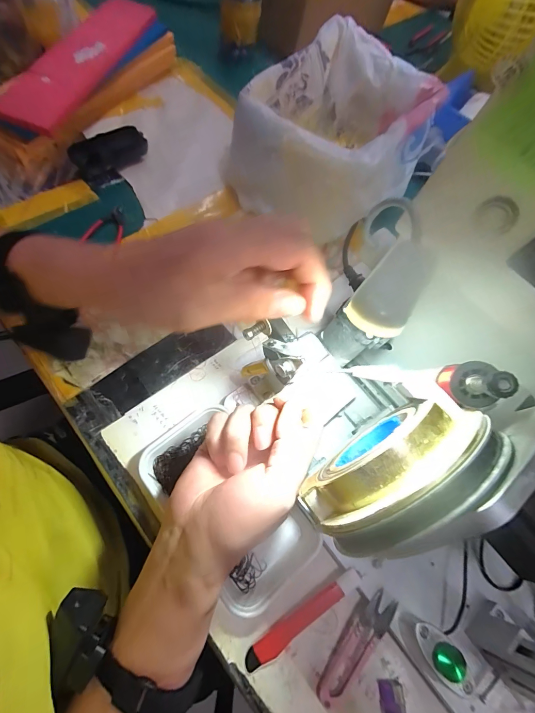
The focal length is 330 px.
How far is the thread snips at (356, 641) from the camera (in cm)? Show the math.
Edge pixels: (383, 591), (323, 706)
Physical size: about 11.6 cm
Size in pixels = sqrt((383 - 323)^2 + (706 - 591)^2) = 130 px
Depth = focal length * physical size / size in pixels = 330 * 11.6 / 130 = 29.4 cm
